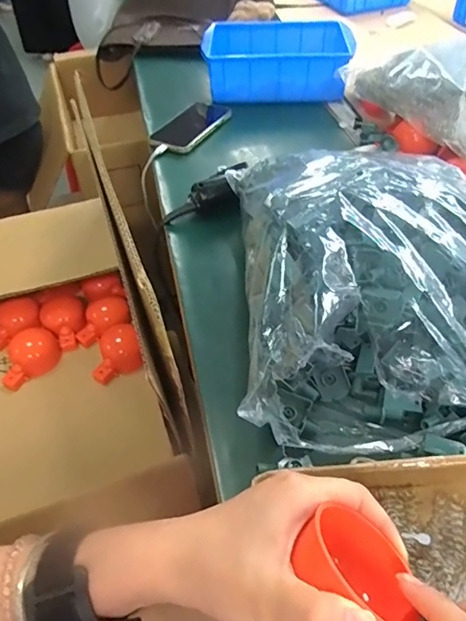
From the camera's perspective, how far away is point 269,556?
213 millimetres

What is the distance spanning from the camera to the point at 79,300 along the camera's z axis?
2.268ft

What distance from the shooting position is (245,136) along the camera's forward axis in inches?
29.08

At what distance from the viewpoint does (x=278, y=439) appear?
34.4 centimetres

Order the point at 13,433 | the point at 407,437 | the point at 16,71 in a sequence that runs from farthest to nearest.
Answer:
1. the point at 16,71
2. the point at 13,433
3. the point at 407,437

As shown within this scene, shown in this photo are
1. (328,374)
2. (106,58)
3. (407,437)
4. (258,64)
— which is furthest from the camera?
(106,58)

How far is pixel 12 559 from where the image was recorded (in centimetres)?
24.9

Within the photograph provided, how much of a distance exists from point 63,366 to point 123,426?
119 mm

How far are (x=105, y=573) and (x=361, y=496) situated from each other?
0.140 meters

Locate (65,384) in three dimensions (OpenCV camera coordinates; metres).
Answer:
(-0.216, 0.096, 0.588)

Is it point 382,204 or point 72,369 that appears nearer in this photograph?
point 382,204

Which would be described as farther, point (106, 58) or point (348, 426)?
point (106, 58)

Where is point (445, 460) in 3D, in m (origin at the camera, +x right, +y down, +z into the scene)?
(0.143, 0.101, 0.308)

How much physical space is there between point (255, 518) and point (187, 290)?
293 mm

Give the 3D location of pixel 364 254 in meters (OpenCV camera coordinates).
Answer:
(0.110, -0.047, 0.381)

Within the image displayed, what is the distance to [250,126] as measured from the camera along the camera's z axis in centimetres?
74.6

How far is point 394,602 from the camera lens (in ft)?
0.736

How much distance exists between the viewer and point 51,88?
1.012 meters

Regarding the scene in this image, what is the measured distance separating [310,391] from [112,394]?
304 mm

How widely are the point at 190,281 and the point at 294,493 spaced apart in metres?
0.303

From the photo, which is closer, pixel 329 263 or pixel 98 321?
pixel 329 263

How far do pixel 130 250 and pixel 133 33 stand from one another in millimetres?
853

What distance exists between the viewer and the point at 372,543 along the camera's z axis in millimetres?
238
